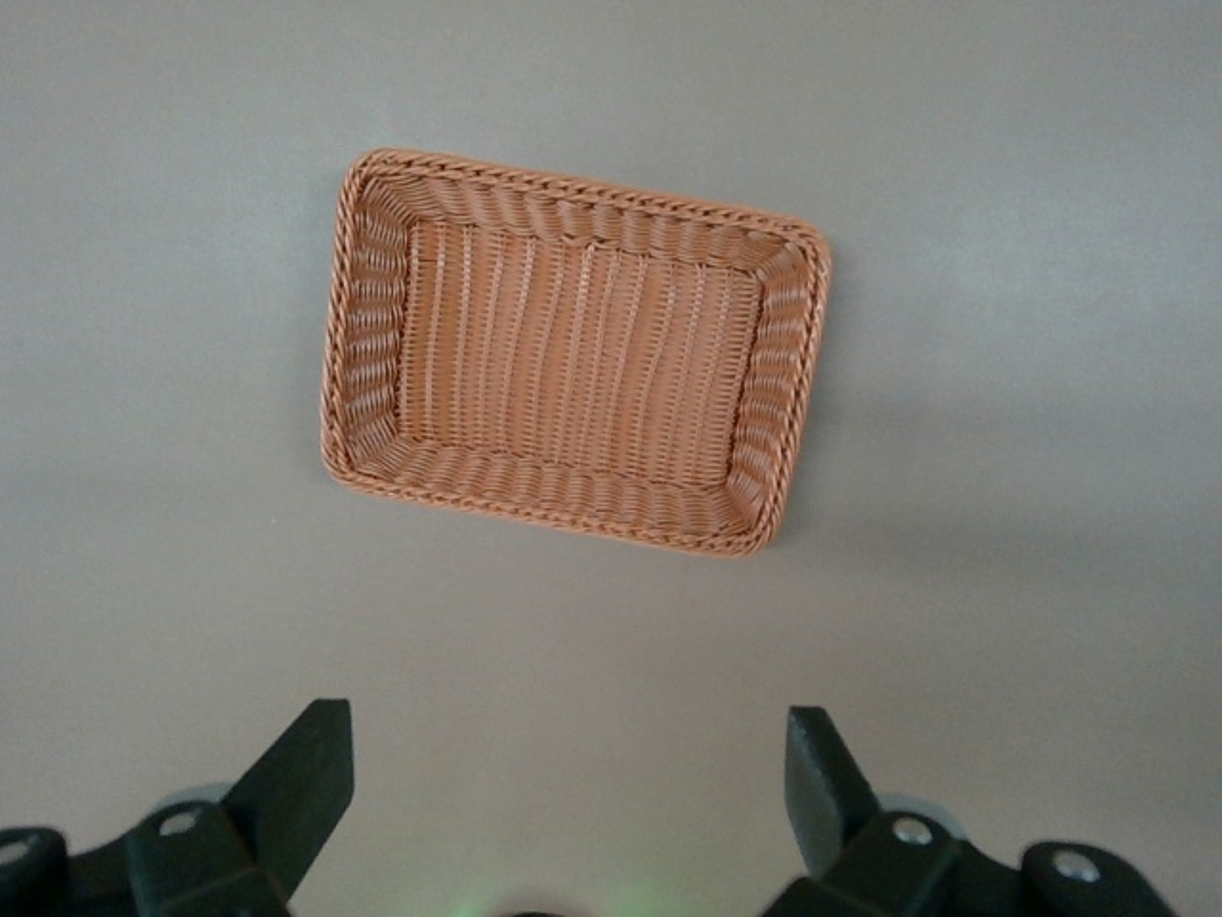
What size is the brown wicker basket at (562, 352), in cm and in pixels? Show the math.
True size: about 34.1 cm
Edge pixels: (331, 310), (807, 395)
Size in the image = sqrt((807 - 331)^2 + (395 - 310)^2) = 484 px
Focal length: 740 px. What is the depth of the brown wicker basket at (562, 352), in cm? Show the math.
Distance = focal length * true size / size in the image = 740 * 34.1 / 484 = 52.1 cm
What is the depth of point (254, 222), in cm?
57.0
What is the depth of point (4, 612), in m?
0.638
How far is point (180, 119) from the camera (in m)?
0.557
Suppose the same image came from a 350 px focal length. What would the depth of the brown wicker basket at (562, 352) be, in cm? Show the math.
Distance = focal length * true size / size in the image = 350 * 34.1 / 484 = 24.7 cm
